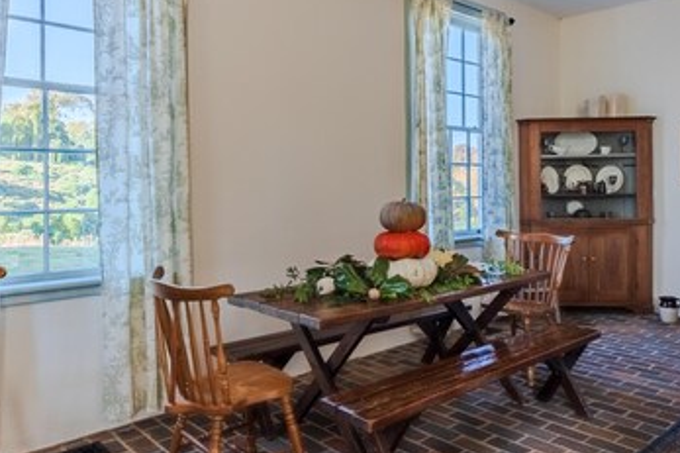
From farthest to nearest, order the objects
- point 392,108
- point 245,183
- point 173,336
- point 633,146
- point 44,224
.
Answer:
point 633,146 → point 392,108 → point 245,183 → point 44,224 → point 173,336

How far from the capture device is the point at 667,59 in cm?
510

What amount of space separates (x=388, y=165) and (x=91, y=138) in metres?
2.10

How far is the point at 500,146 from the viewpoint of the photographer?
16.4 ft

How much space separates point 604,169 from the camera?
5.47 metres

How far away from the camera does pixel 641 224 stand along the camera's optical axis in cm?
513

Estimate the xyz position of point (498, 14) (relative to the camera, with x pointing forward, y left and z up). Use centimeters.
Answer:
(497, -147, 195)

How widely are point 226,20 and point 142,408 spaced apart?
2.20m

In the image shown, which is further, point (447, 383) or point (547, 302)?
point (547, 302)

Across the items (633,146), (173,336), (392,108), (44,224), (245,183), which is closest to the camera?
(173,336)

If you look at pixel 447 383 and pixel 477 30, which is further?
pixel 477 30

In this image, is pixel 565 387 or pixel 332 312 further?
pixel 565 387

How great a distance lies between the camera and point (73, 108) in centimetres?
292

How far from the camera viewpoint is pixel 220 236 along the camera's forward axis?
336 centimetres

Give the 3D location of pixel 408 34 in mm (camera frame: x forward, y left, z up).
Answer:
(4305, -546, 1518)

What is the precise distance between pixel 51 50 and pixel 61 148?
486mm

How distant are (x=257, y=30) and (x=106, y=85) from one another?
103 centimetres

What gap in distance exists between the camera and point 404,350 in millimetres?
4297

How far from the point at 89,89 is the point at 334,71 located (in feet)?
5.30

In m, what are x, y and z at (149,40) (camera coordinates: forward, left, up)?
(2.92, 0.98, 0.97)

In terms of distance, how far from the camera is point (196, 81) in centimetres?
321

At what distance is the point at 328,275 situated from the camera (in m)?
2.66

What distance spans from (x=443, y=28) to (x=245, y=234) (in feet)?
7.87
